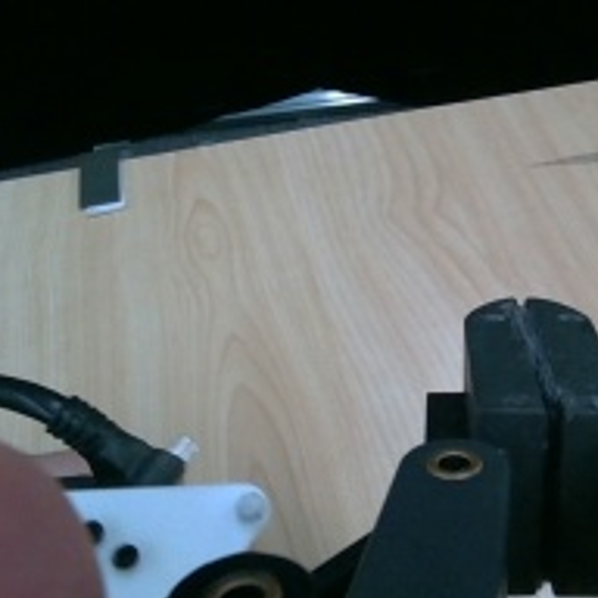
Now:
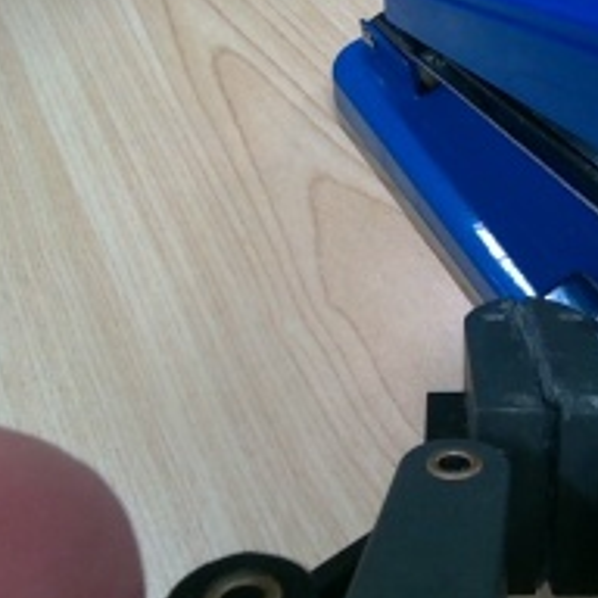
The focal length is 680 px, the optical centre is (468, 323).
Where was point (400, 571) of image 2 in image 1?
on the gripper
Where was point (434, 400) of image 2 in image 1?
on the gripper
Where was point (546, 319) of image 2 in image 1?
on the gripper
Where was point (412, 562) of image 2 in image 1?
on the gripper
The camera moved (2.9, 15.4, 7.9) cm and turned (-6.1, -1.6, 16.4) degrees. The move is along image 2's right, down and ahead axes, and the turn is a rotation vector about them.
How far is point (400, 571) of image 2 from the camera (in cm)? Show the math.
Same point in image 1: it moves with the camera, so can't triangulate
Depth by eye ~ 5.7 cm
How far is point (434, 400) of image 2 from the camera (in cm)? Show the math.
Same point in image 1: it moves with the camera, so can't triangulate
Depth by eye ~ 9.0 cm
